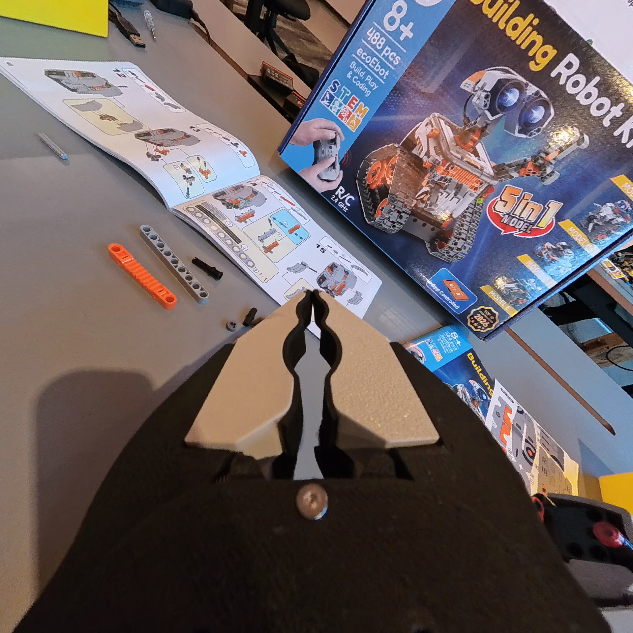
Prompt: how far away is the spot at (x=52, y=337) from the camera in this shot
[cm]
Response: 14.1 centimetres

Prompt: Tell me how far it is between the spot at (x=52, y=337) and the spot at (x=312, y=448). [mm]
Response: 161 millimetres

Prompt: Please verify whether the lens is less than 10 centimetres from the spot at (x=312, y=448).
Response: no

